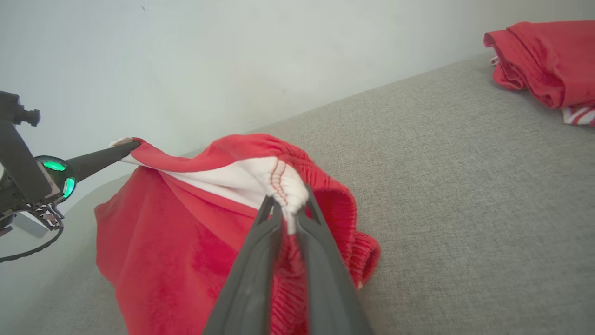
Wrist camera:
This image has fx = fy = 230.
Seen from the camera, the spot at pixel (393, 243) lies at a depth of 148 millimeters.
Between the spot at pixel (527, 202) and the spot at pixel (476, 58), the one that comes first in depth is the spot at pixel (527, 202).
The spot at pixel (516, 284) lies at roughly 110 millimeters from the camera.
The spot at pixel (443, 71) is at a depth of 292 millimeters.
